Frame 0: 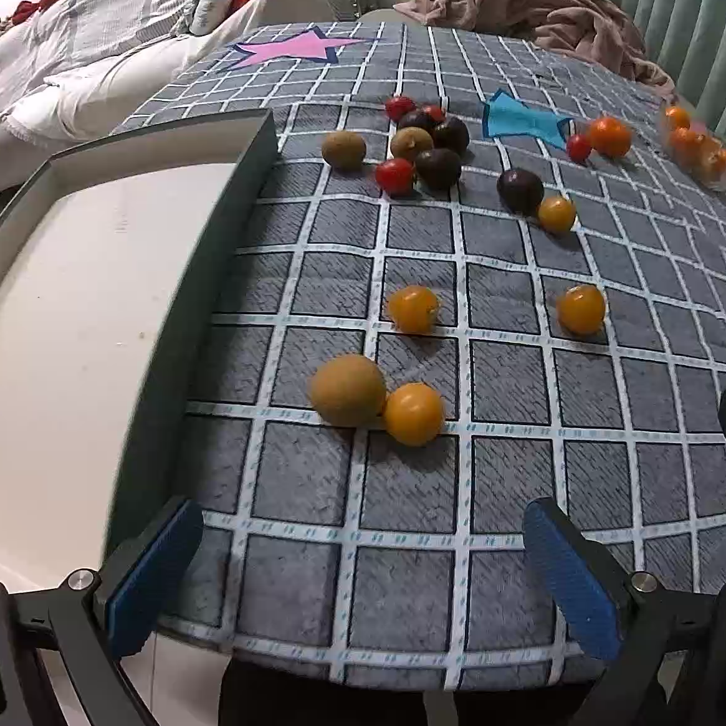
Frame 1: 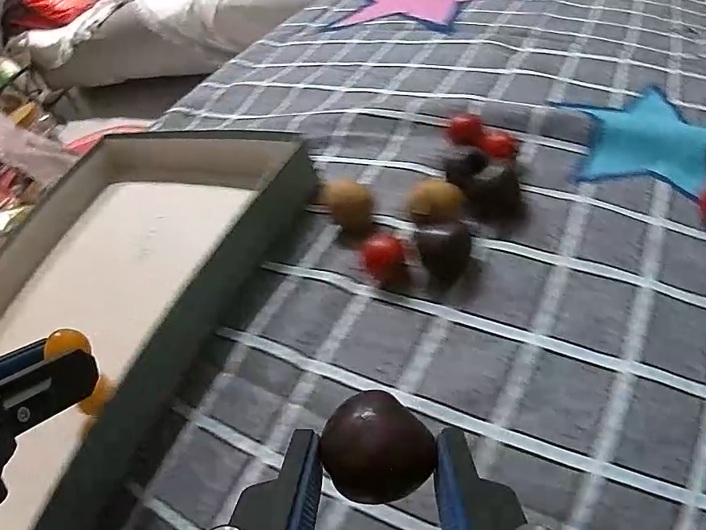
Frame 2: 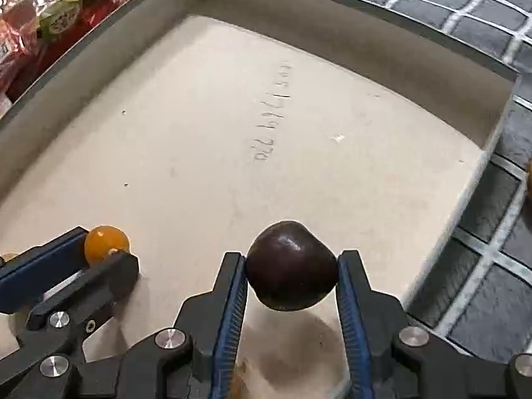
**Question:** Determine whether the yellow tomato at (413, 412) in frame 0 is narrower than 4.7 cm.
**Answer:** yes

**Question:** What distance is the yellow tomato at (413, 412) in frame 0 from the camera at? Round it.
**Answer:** I'd estimate 13 cm.

